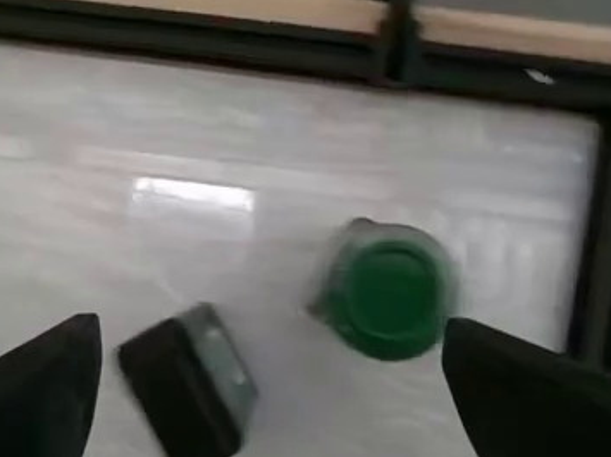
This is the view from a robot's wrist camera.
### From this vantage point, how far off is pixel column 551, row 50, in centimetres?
29.8 cm

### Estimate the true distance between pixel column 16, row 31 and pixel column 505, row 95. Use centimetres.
26.6 cm

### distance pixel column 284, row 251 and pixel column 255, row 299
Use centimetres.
3.0 cm

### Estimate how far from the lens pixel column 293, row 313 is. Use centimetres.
29.3 cm

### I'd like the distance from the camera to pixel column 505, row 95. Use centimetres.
29.6 cm

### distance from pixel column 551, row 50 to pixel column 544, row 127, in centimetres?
3.8 cm

